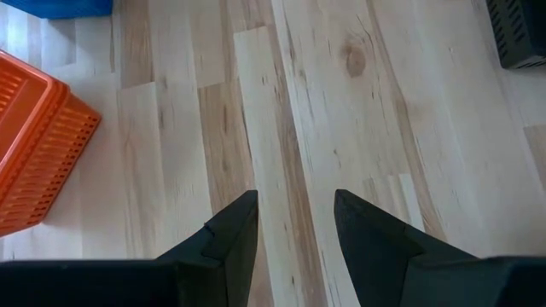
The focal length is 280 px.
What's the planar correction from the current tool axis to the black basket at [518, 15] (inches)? Right: 6.7 in, up: 3.3 in.
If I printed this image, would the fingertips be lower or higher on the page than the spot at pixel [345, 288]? Higher.
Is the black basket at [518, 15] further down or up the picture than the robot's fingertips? Up.
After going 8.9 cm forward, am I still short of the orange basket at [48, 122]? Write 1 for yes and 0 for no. 1
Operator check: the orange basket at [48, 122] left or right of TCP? Left.
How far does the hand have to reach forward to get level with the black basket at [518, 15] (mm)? Around 131 mm.
